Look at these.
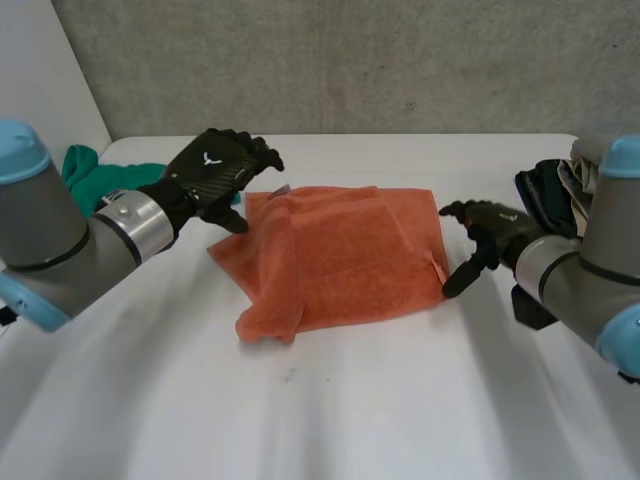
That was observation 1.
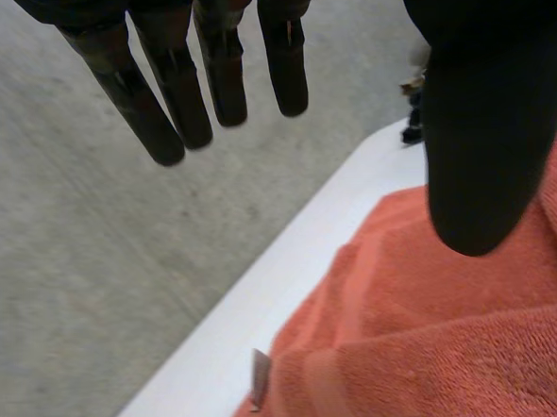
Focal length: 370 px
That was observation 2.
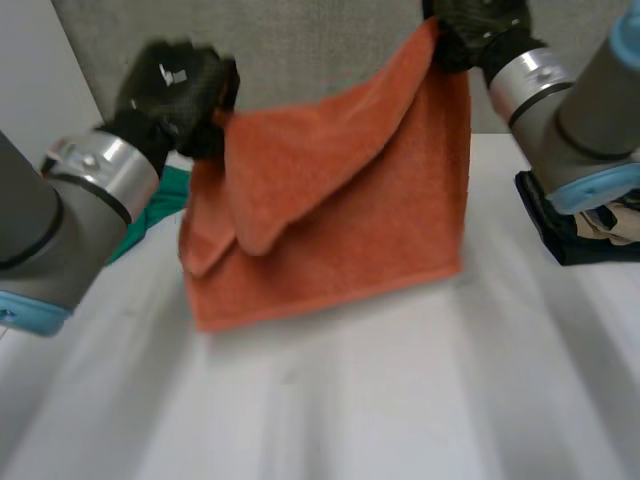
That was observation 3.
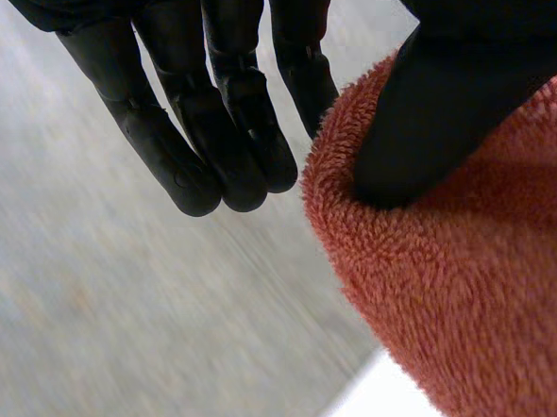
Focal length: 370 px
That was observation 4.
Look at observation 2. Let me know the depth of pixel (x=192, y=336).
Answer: Close to 22.1 inches.
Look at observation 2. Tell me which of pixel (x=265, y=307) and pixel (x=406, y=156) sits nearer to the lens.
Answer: Pixel (x=265, y=307), I think.
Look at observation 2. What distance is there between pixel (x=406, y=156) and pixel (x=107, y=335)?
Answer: Close to 22.0 inches.
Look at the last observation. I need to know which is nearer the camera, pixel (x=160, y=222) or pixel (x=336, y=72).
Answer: It's pixel (x=160, y=222).
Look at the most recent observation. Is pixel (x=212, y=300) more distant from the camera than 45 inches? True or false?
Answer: false
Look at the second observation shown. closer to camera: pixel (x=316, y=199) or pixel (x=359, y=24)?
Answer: Should be pixel (x=316, y=199).
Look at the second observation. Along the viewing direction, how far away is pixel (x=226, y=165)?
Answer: Around 27.8 inches.
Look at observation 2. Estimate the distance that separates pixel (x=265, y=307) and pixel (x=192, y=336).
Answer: Around 6.0 inches.
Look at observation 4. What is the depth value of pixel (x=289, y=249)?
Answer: Pixel (x=289, y=249) sits about 26.1 inches away.
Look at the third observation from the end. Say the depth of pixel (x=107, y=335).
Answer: About 20.4 inches from the camera.
